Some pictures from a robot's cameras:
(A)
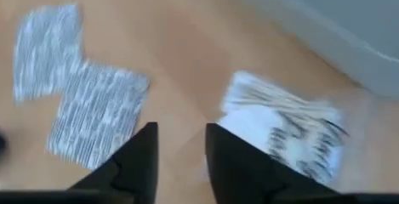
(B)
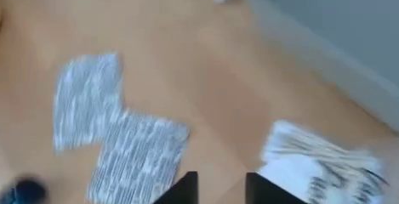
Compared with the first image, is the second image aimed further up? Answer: Yes
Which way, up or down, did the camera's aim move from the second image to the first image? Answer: Down
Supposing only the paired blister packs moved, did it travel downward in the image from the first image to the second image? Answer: Yes
